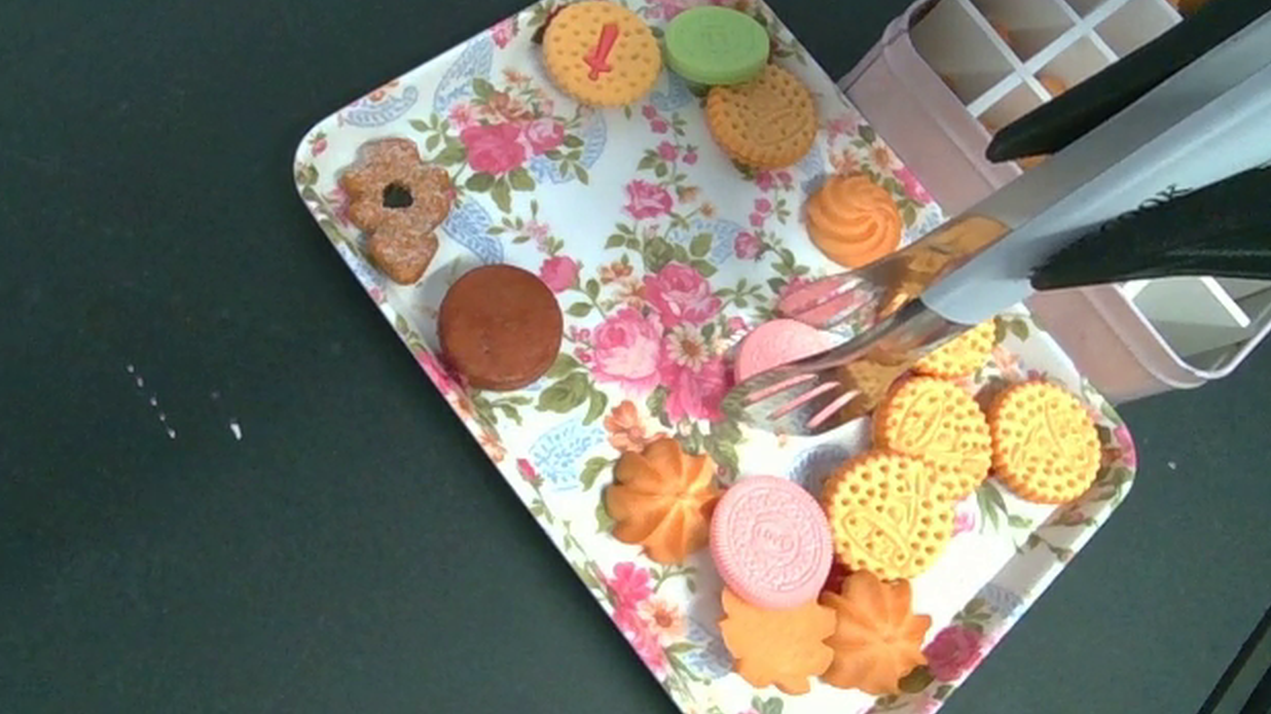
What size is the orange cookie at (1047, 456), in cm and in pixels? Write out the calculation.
Actual span ≈ 4.8 cm
Edges: (1037, 381), (1054, 503)
Apparent span = √((1054 - 1037)² + (503 - 381)²) = 123 px
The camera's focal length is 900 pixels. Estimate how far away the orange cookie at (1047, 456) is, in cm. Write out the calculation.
Depth = focal length × actual span / apparent span = 900 × 4.8 / 123 = 35.1 cm
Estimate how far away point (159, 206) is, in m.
0.32
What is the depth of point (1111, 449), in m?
0.35
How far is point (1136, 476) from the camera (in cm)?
36.7
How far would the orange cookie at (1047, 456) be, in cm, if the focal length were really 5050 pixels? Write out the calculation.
Depth = focal length × actual span / apparent span = 5050 × 4.8 / 123 = 197.1 cm
